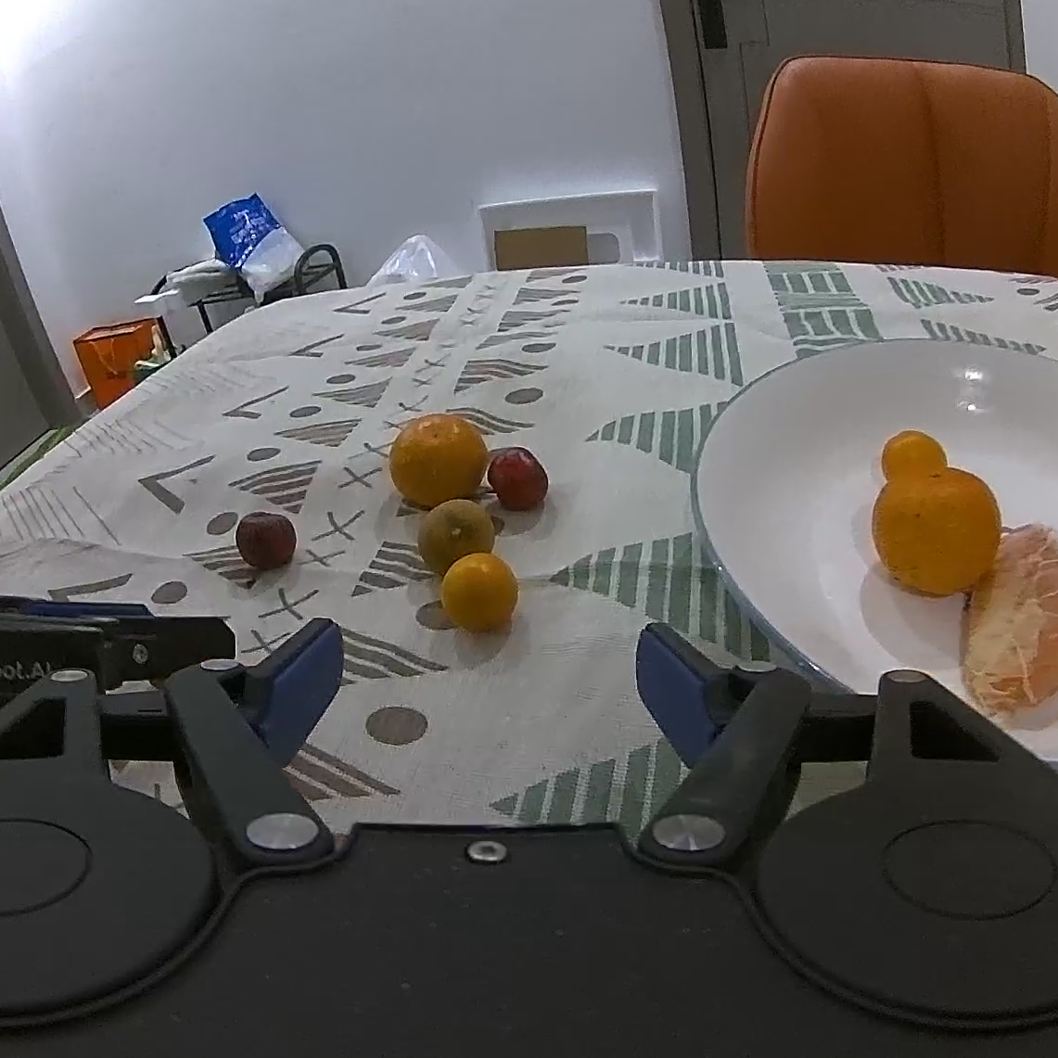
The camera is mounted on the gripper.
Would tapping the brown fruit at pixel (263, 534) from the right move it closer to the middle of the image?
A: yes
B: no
B: no

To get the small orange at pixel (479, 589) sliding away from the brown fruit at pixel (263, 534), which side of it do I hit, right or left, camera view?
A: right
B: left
B: left

